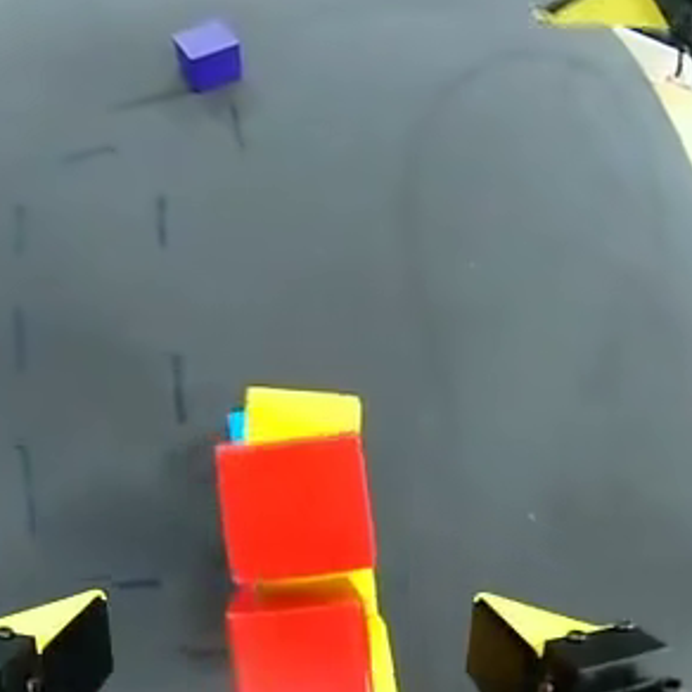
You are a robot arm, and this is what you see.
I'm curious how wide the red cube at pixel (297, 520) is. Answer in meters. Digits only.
0.031
